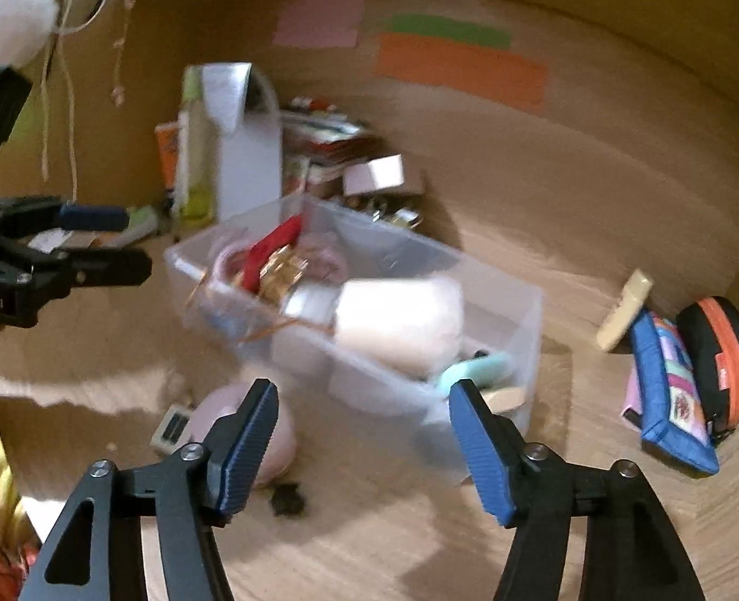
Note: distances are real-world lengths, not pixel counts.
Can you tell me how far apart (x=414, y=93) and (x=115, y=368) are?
421mm

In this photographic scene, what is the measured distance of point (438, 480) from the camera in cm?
18.8

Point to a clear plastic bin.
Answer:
[522,322]

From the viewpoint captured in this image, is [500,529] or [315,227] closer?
[500,529]

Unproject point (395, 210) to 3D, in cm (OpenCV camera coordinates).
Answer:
(2.9, -10.1, 36.6)

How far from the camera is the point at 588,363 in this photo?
29.8 centimetres

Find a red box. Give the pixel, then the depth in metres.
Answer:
(275, 242), 0.205 metres

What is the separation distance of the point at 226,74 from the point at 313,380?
0.997 feet

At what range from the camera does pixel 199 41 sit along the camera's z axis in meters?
0.335

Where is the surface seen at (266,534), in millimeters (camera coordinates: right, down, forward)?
(-56, 129, 144)

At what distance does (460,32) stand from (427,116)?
0.384 ft

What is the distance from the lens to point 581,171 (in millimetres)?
292

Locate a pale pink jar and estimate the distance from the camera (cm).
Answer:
[399,322], 17.8 cm

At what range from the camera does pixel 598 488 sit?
0.060 m

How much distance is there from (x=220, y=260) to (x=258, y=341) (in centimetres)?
7.8

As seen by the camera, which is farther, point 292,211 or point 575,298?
point 575,298

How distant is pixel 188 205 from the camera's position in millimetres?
376

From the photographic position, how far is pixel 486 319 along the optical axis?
0.964ft

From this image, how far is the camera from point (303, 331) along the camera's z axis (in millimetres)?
175

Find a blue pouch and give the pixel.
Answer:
[674, 392]

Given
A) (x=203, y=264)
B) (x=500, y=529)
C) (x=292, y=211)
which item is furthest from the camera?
(x=292, y=211)

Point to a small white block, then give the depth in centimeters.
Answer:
(170, 424), 16.9 centimeters

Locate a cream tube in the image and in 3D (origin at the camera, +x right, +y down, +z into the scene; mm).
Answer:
(625,312), at (278, 12, 284)
